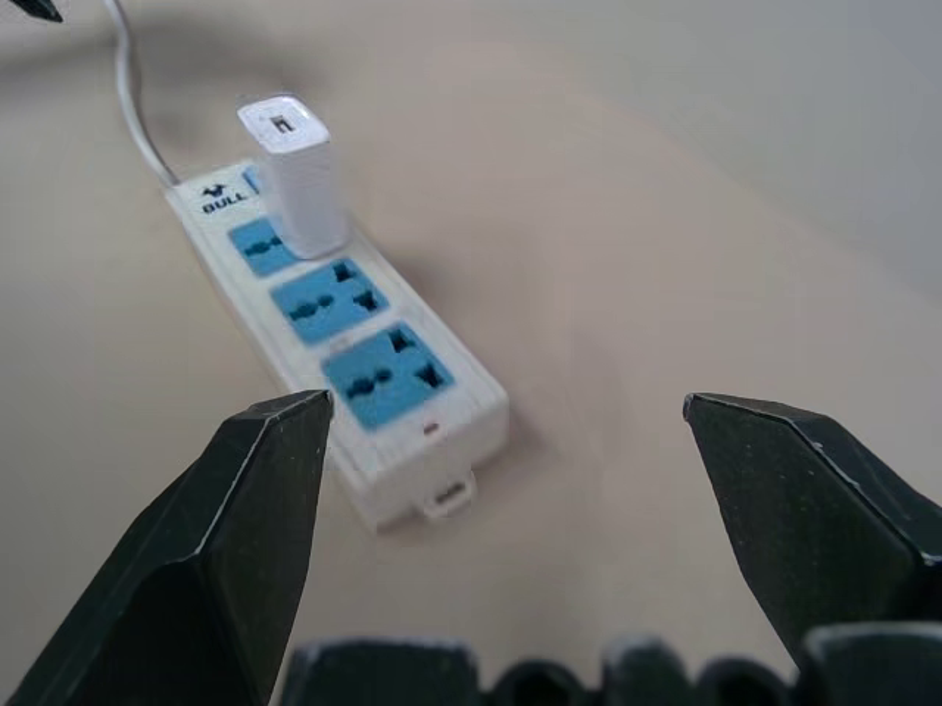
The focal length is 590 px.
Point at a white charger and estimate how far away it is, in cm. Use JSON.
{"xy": [299, 175], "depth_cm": 20.5}
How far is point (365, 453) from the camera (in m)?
0.178
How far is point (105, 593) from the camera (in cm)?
5.6
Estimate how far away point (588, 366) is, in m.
0.248
